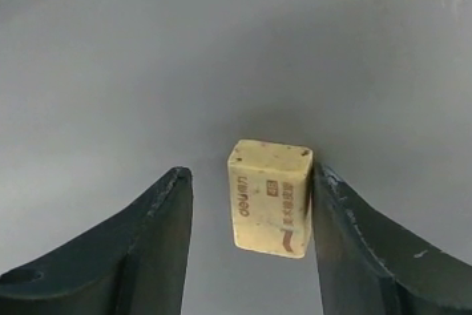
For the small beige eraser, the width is 2.2 cm.
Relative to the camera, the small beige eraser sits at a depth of 13.9 cm.
